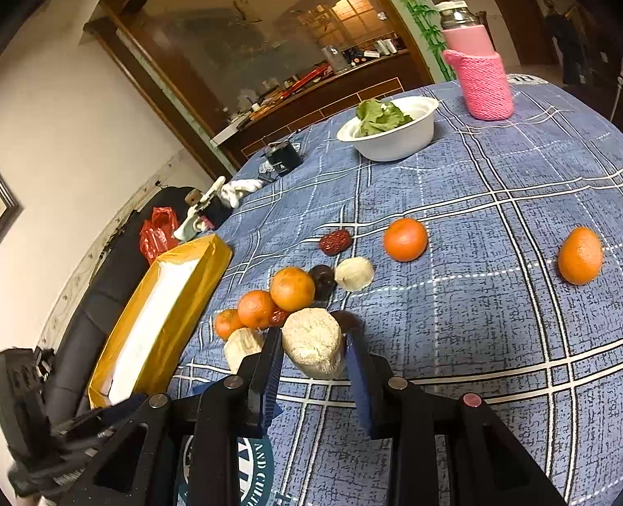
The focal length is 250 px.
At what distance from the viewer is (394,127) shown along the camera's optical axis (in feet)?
0.878

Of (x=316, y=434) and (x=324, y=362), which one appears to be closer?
(x=324, y=362)

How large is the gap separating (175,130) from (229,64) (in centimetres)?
58.7

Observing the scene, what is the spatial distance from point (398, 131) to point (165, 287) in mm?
473

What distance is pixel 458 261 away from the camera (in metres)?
0.160

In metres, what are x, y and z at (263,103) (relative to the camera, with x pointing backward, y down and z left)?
(-1.205, -0.836, 0.262)

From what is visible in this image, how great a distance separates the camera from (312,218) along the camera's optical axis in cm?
30.4

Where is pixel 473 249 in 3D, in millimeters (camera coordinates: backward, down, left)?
(-160, -4, -121)

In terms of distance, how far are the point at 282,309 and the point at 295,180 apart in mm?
277

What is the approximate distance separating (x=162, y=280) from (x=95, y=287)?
95.5cm

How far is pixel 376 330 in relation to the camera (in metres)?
0.164

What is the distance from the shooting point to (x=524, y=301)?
113 millimetres

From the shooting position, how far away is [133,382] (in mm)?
276

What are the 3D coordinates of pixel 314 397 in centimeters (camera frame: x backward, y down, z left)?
(-15.0, 9.7, -0.2)

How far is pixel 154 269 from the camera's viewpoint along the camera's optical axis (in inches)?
17.76

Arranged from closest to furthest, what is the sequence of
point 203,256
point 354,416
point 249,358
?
point 249,358, point 354,416, point 203,256

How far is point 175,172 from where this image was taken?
1.625 m

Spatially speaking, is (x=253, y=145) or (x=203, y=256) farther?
(x=253, y=145)

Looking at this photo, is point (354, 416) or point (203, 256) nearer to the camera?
point (354, 416)

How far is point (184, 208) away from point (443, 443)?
154.7 cm

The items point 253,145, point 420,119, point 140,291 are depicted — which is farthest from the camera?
point 253,145

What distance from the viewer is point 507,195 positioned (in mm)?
169

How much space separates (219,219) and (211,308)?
0.231m
